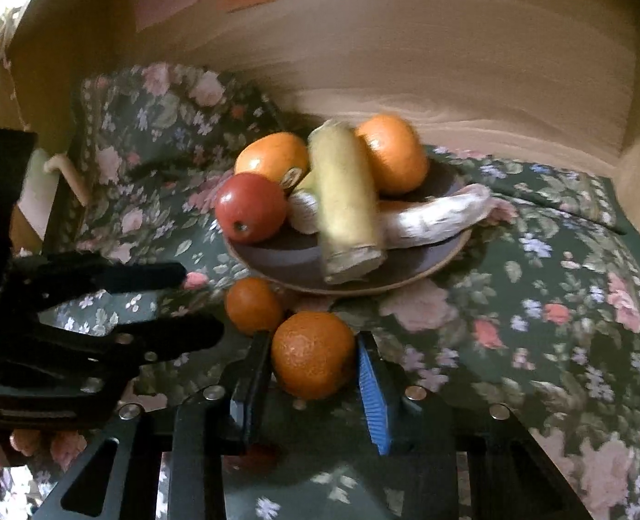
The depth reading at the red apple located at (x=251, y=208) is 17 cm.
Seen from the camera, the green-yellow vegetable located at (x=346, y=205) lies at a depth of 15 cm.
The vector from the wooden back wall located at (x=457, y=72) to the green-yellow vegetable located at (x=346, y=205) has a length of 24 cm.
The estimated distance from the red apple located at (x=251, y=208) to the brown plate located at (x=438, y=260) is 12 cm.
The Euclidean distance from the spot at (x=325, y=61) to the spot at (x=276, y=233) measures 23 cm.
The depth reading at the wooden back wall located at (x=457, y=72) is 23 cm.
